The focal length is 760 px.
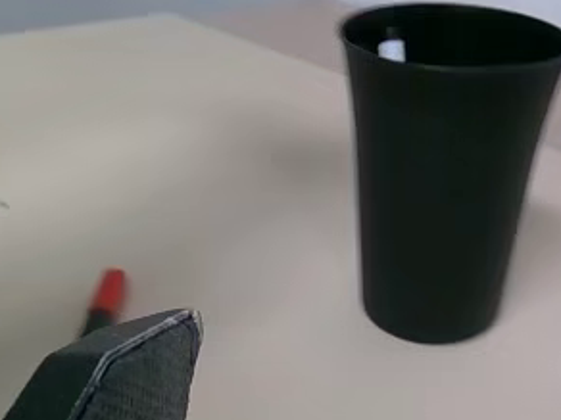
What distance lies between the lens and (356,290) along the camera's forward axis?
32.5 centimetres

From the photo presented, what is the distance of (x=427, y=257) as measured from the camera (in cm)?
26.7

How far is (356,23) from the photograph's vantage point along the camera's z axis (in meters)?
0.277

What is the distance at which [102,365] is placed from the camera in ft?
0.248

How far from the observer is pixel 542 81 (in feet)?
0.758

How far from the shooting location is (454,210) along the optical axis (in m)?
0.255

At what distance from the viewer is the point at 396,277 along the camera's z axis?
0.278 meters
